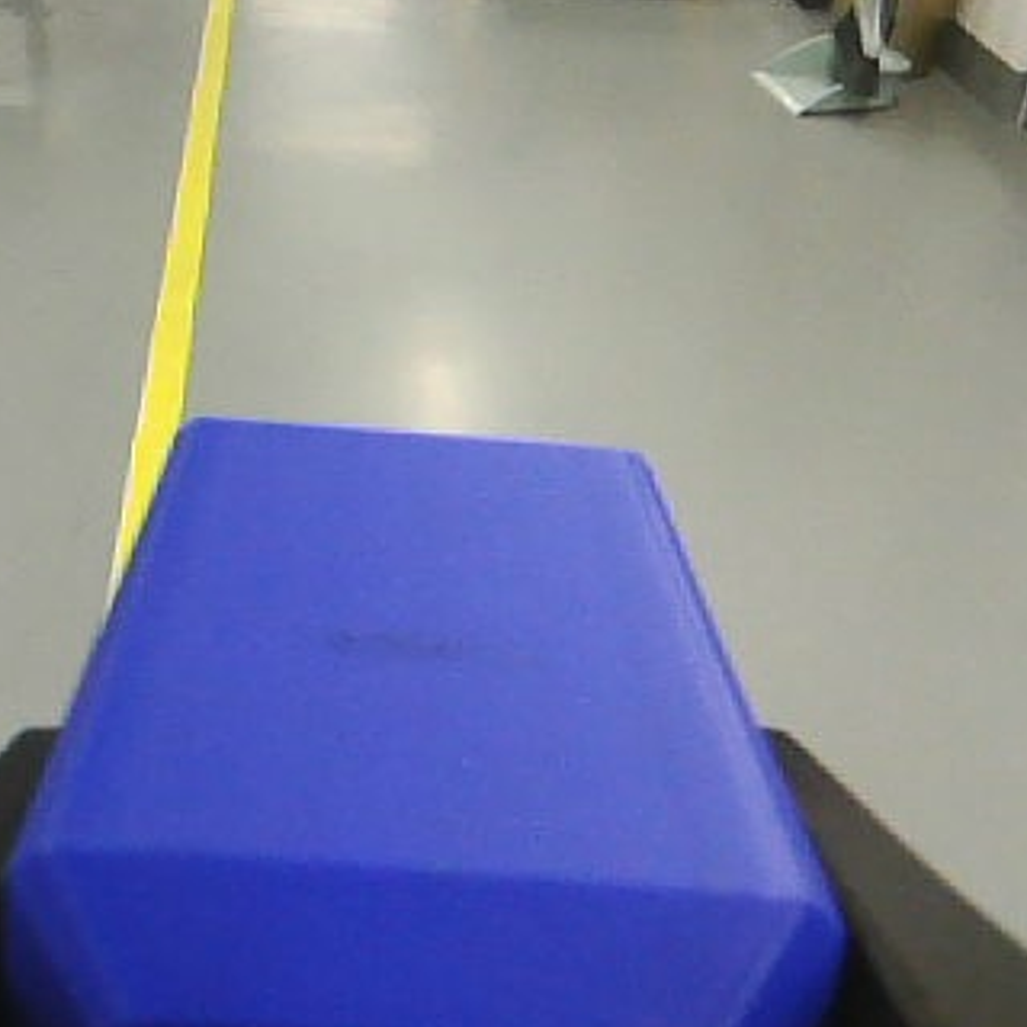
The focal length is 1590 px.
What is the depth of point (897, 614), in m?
1.88
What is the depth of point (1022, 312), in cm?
263.9
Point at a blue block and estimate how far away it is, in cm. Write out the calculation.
Location: (415, 893)
Endpoints: (20, 845), (810, 845)
Size in the image = 810 - 20 = 790 px
Actual size ~ 4.6 cm
Depth = focal length * actual size / size in the image = 1590 * 4.6 / 790 = 9.3 cm
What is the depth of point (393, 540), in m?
0.14
